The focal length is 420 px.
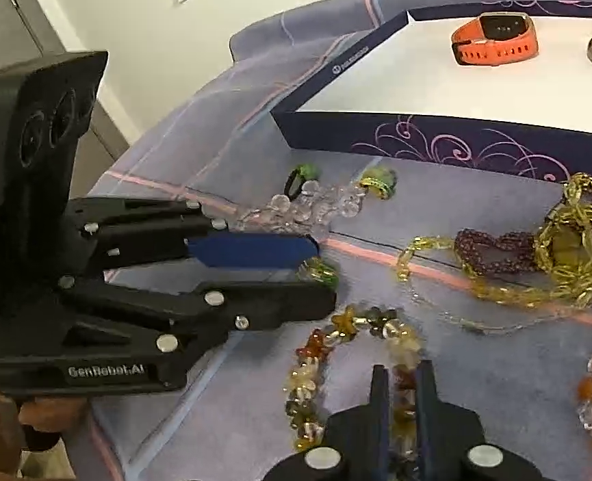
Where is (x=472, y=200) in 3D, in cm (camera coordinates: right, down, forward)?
(8.1, -1.9, 18.1)

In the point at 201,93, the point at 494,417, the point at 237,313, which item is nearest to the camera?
the point at 494,417

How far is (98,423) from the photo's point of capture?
0.20 m

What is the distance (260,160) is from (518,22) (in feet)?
0.74

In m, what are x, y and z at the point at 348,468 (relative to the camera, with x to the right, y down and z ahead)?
(0.008, 0.045, 0.074)

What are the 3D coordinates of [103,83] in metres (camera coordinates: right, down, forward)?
(-0.715, -0.558, 1.324)

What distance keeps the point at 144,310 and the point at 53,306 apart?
3.4 centimetres

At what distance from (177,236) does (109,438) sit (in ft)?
0.37

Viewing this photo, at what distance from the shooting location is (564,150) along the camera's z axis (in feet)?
0.48

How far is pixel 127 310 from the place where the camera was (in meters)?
0.14

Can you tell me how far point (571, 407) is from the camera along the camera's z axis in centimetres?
9.9

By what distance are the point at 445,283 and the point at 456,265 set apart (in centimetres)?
1.0

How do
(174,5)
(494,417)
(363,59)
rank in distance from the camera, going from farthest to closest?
(174,5), (363,59), (494,417)

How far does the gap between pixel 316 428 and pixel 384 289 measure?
0.07 m

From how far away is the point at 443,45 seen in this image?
32.0cm

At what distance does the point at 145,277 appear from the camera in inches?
10.94

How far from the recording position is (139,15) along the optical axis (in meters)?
0.86

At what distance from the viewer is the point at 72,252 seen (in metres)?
0.16

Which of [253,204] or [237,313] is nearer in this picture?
[237,313]

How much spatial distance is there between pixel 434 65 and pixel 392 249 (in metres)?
0.19

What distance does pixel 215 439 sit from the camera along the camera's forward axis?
15.9cm

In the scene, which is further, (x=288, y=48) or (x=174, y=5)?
(x=174, y=5)
